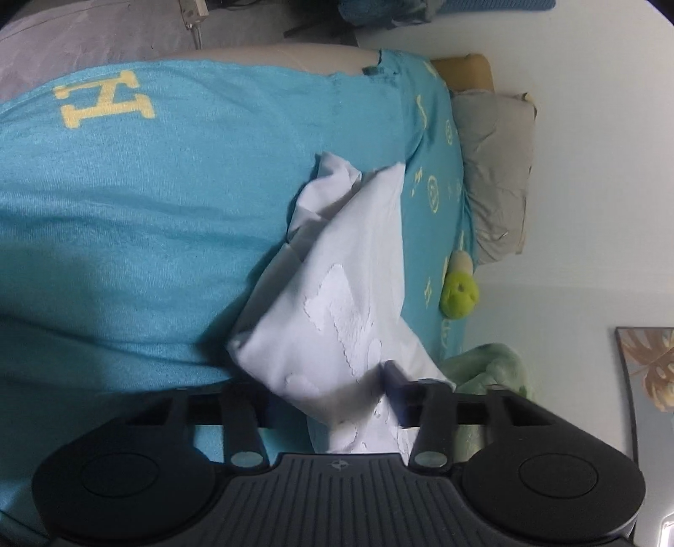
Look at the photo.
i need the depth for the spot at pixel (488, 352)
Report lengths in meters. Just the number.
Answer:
0.570
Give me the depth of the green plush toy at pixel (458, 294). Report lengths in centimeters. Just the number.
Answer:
73.0
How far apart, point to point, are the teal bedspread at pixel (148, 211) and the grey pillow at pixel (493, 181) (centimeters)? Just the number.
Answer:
111.1
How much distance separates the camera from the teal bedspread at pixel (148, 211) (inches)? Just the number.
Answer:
4.0
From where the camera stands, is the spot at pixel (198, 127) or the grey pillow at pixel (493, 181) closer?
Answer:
spot at pixel (198, 127)
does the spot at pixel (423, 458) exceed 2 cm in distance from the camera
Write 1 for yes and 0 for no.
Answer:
1
